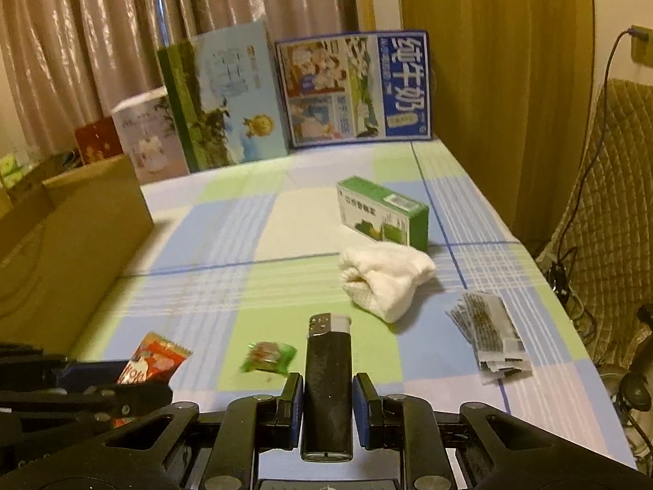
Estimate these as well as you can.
If sunlight bounced off a mirror at the printed sachet @ (488, 333) and landed on the black lighter, which way in the frame would the reflected light travel, right or left?
1: left
2: right
-> 1
If sunlight bounced off a mirror at the small green candy @ (265, 357) and landed on the printed sachet @ (488, 333), which way in the frame would the reflected light travel, right or left?
1: left
2: right
-> 2
With two side-by-side cameras at this spot, which would have the smaller pixel offset between views: the black lighter or the small green candy @ (265, 357)?
1: the small green candy
2: the black lighter
-> 1
If both sat the same distance from one lamp, which of the white rolled cloth @ (388, 276) or the small green candy @ (265, 357) would cast the larger shadow?
1: the white rolled cloth
2: the small green candy
-> 1
